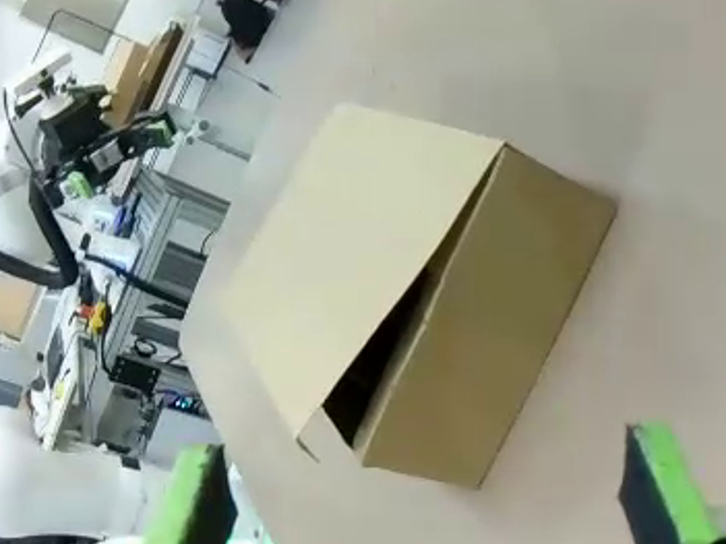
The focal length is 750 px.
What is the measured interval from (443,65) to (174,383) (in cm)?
201.2

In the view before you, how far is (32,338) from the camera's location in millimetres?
3193

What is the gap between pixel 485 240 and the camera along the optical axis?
0.370 metres

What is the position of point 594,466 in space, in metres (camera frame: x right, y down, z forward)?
(0.114, 0.097, 0.352)

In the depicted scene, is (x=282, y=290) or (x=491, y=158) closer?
(x=491, y=158)

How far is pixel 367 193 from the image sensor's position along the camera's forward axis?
0.469 metres

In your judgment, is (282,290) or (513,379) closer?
(513,379)

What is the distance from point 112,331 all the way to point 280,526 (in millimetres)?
1679

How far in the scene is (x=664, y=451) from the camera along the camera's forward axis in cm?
12.2

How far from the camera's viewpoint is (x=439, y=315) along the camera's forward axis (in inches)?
14.73

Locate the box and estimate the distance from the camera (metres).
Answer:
(402, 292), 0.389 metres

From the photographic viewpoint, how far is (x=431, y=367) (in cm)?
38.1

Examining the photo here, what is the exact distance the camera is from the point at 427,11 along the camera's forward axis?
0.701m

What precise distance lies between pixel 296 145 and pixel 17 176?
33.3cm

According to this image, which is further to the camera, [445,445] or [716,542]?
[445,445]

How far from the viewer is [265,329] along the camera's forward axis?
512 millimetres

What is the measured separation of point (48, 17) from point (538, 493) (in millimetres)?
5789

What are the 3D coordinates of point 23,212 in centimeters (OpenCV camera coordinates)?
(-38.3, -6.4, 78.6)
